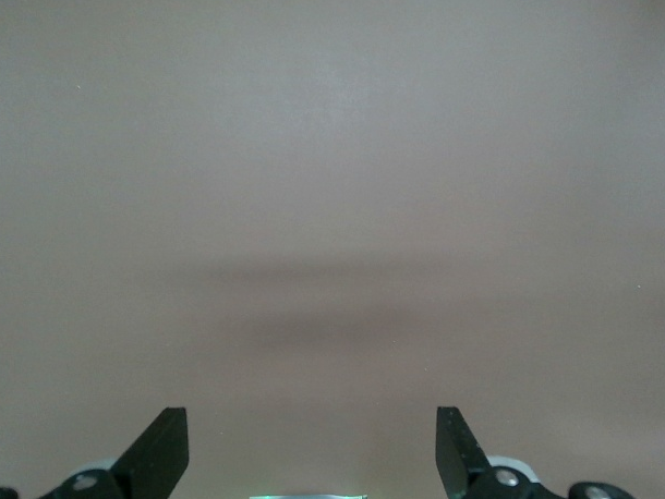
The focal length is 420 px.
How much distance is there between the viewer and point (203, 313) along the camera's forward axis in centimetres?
61.6

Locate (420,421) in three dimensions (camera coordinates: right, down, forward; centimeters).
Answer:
(13.8, 27.0, 65.6)

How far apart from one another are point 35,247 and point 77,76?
241 mm

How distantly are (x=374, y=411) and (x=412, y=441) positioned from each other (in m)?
0.084

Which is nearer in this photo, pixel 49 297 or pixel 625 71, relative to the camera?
pixel 625 71

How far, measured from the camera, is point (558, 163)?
58.0 centimetres

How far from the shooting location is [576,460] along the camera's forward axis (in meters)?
0.674

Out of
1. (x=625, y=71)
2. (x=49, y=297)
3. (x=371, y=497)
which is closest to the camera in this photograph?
(x=625, y=71)

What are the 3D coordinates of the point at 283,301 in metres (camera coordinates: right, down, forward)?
(-0.070, 0.075, 0.614)

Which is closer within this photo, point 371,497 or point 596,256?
point 596,256

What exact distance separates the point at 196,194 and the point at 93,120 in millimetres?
162

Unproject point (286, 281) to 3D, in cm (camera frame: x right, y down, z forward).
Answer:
(-6.6, 4.6, 60.7)

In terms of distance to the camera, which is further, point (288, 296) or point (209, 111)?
point (288, 296)

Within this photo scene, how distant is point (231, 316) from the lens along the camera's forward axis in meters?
0.617

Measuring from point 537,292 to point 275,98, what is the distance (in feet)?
1.525

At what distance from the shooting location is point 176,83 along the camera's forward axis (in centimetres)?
55.2

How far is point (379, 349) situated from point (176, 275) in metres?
0.316

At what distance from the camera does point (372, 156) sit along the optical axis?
22.62 inches

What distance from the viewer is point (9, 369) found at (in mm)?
627

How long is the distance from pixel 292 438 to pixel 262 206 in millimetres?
366

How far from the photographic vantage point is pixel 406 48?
1.795ft

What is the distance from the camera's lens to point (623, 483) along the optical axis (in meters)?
0.685

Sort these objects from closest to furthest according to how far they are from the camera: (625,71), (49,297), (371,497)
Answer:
(625,71) < (49,297) < (371,497)
